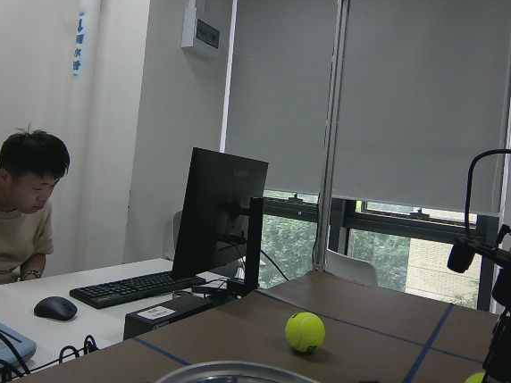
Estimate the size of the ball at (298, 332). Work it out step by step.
Physical size ~ 6.7 cm
Edges: (285, 332), (324, 332)
Size in pixels = 324 - 285 = 39 px
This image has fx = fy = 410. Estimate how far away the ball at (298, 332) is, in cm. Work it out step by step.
Depth = focal length * physical size / size in pixels = 410 * 6.7 / 39 = 70.4 cm
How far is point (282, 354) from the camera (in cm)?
70.2
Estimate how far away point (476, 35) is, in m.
2.172
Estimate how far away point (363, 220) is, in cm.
263.0
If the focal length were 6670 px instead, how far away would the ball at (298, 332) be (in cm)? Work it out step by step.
Depth = focal length * physical size / size in pixels = 6670 * 6.7 / 39 = 1145.9 cm
